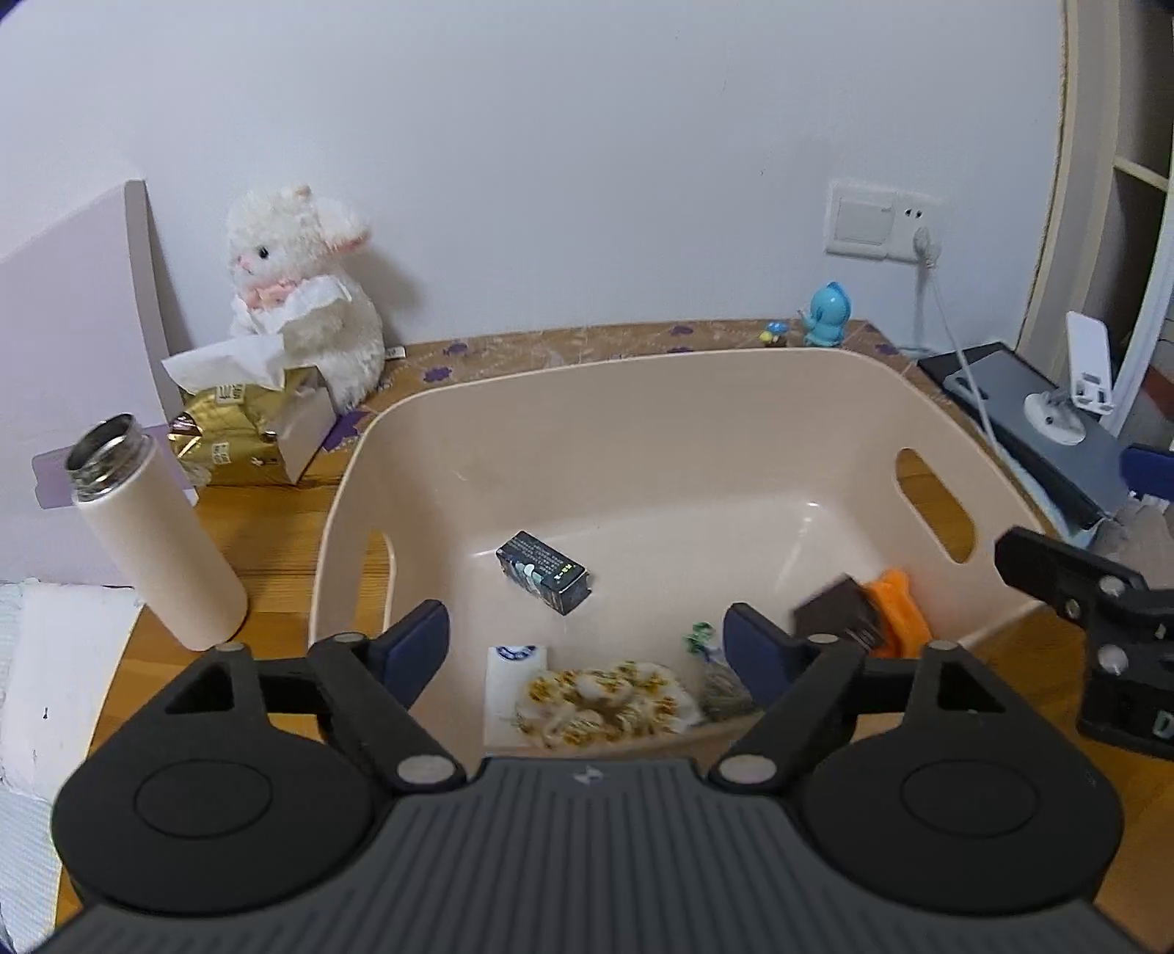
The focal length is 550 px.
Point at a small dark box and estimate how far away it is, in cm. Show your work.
Pixel: (544, 571)
Edges: (504, 543), (585, 600)
Apparent size = √((585 − 504)² + (600 − 543)²) = 99 px
True size ≈ 5.8 cm
Distance from the camera = focal length × true size / apparent size = 550 × 5.8 / 99 = 32.2 cm
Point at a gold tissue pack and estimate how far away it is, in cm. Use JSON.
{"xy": [241, 433], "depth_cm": 39.8}
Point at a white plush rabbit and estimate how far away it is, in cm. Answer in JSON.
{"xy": [307, 295], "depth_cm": 42.8}
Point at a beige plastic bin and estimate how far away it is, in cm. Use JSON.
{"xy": [587, 409], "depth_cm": 30.7}
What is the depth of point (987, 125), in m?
0.439
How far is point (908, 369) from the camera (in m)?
0.521
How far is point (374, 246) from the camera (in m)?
0.521
